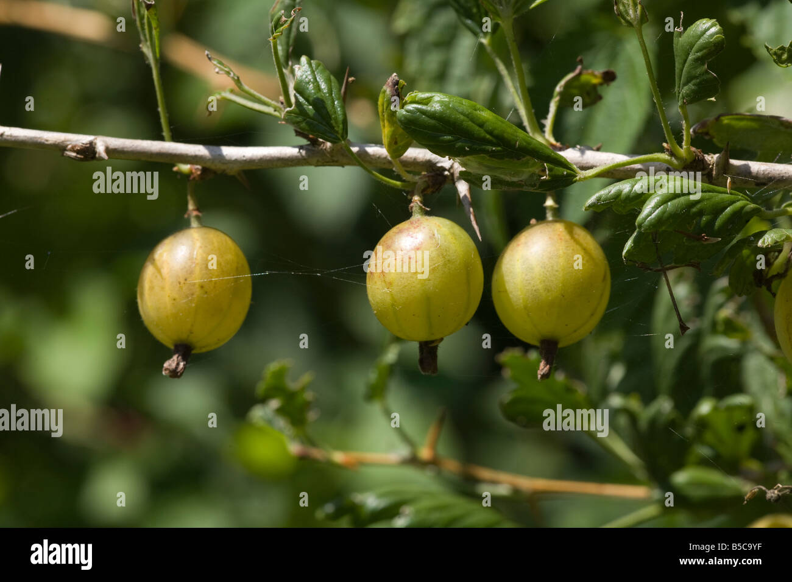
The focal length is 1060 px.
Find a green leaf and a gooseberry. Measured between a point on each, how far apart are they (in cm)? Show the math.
Green leaf: pixel (412, 509), depth: about 19.3 cm
Gooseberry: pixel (424, 282), depth: about 14.0 cm
Offset in the image plane: about 4.1 cm
Depth offset = 19.3 - 14.0 = 5.3 cm
Straight-line distance = sqrt(offset in the image plane^2 + depth offset^2) = sqrt(4.1^2 + 5.3^2) = 6.7 cm
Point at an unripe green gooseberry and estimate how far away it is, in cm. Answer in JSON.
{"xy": [551, 285], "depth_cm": 14.1}
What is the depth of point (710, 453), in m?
0.194
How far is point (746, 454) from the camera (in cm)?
19.3
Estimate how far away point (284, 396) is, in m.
0.206
